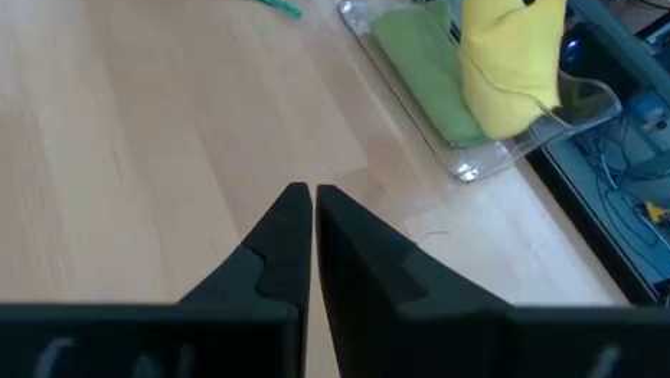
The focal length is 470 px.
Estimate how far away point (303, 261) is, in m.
0.07
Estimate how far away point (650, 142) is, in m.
2.65
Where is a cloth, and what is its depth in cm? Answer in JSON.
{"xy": [411, 29], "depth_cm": 48.5}
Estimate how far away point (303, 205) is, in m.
0.09
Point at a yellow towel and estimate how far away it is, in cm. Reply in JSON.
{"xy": [513, 31], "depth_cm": 40.0}
